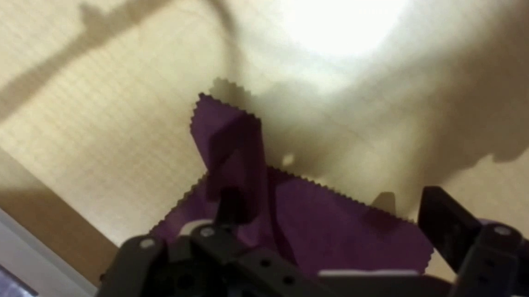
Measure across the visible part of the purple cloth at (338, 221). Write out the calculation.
Actual size ≈ 13.1 cm
Edge pixels: (206, 175), (430, 254)
Size in the image = √((430 − 206)² + (254 − 175)²) = 238 px
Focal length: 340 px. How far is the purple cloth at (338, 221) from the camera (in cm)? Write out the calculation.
Distance = focal length × actual size / size in the image = 340 × 13.1 / 238 = 18.7 cm
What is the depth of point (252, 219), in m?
0.171
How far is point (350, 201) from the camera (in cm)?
17.8
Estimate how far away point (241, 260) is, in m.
0.092
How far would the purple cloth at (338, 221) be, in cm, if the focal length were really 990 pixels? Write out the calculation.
Distance = focal length × actual size / size in the image = 990 × 13.1 / 238 = 54.5 cm
